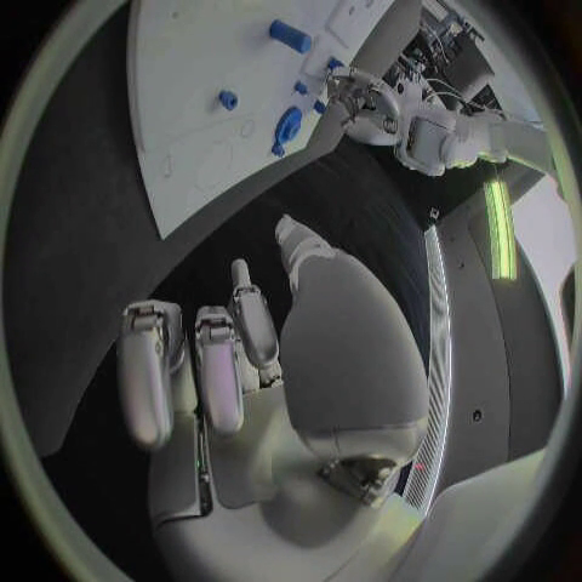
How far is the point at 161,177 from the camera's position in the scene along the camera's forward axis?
120 mm

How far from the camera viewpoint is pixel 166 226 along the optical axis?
171 mm

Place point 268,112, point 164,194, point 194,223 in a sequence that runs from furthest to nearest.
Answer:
point 194,223 > point 268,112 > point 164,194

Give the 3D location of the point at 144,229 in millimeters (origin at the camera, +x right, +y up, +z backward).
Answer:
(-168, 58, -144)

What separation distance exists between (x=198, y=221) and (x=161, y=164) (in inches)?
5.11

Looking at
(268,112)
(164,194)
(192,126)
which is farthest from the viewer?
(268,112)

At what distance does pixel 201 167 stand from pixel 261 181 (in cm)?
20.1

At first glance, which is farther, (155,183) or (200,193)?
(200,193)

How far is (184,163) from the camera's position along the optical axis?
134 mm

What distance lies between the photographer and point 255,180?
1.018ft

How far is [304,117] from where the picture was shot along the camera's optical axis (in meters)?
0.262

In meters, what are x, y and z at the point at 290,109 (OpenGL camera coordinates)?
(0.006, 0.242, -0.208)

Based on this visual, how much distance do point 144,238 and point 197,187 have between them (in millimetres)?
85

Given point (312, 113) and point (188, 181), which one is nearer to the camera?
point (188, 181)

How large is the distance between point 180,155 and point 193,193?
5.8 centimetres

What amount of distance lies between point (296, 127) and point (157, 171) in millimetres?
237

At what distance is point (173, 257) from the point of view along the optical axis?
0.236 metres

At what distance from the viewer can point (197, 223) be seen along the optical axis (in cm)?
23.8

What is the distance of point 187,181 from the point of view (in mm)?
156

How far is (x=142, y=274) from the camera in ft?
0.591

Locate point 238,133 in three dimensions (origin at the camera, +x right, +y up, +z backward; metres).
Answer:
(-0.063, 0.164, -0.170)

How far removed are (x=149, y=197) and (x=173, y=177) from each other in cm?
3.1
